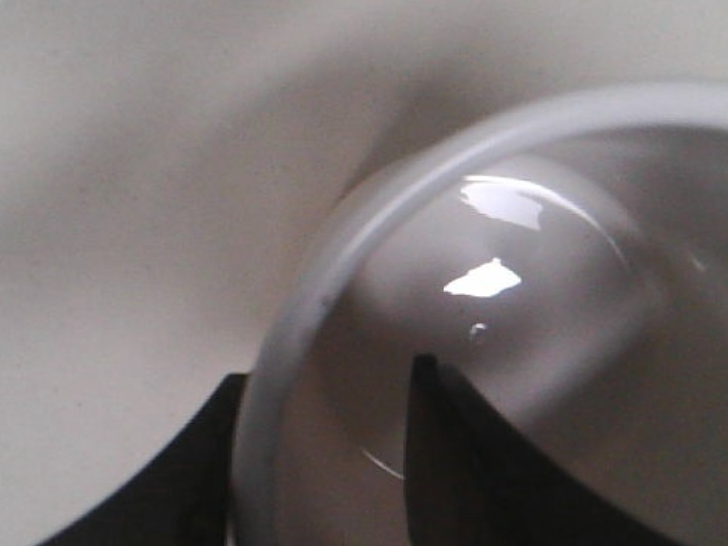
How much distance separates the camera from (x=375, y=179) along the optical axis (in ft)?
0.544

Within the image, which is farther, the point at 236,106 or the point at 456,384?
the point at 236,106

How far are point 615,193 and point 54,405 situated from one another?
133 mm

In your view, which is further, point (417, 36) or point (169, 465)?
point (417, 36)

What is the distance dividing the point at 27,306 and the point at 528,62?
12.5 cm

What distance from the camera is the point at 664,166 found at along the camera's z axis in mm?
142

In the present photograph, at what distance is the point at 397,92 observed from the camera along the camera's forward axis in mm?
165

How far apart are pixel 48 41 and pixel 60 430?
0.087 metres

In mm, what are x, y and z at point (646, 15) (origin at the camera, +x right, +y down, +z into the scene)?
(63, -58, 168)

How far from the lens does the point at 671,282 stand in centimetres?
16.6

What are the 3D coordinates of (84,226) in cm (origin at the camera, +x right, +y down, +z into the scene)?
(-6.2, -1.0, 16.3)

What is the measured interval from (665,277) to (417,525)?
3.36 inches

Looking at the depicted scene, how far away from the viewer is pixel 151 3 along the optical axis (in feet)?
0.518

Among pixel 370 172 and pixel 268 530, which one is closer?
pixel 268 530

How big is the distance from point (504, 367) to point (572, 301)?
2.2 cm

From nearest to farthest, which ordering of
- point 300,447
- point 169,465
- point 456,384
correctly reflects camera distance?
point 169,465
point 456,384
point 300,447

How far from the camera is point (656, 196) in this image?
15.3 cm

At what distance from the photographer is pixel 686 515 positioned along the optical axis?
0.527ft

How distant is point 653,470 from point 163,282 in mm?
117

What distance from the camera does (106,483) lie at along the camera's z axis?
0.557ft

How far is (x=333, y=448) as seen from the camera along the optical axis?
16.6cm

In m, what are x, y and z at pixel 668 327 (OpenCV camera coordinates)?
(0.068, 0.012, 0.169)

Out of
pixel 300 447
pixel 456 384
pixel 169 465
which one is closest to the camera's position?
pixel 169 465
